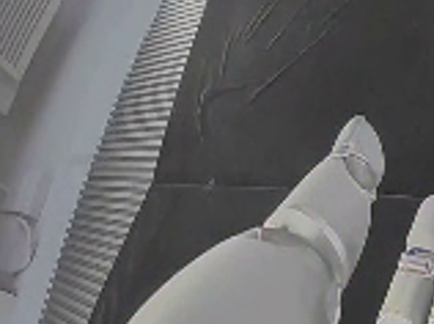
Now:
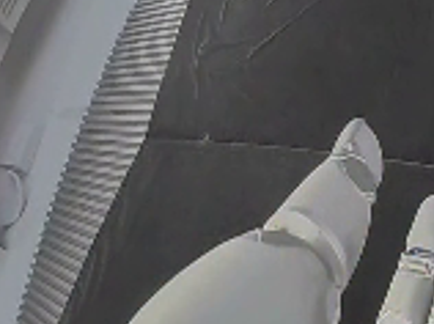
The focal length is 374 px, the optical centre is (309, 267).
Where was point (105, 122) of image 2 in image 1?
[112, 168]
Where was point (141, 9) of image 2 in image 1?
[144, 56]
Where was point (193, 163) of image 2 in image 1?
[199, 208]
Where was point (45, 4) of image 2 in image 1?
[51, 53]
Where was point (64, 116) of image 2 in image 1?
[72, 164]
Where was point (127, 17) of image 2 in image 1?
[131, 65]
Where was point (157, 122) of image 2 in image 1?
[163, 168]
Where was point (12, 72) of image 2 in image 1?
[20, 121]
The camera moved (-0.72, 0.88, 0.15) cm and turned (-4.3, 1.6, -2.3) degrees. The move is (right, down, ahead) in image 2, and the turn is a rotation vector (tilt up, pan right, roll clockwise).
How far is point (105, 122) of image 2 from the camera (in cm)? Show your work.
Match in image 1: (112, 168)
Lens distortion: too large to triangulate
Depth ≈ 125.8 cm
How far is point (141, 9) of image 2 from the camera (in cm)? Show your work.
Match in image 1: (144, 56)
Lens distortion: too large to triangulate
Depth ≈ 136.5 cm
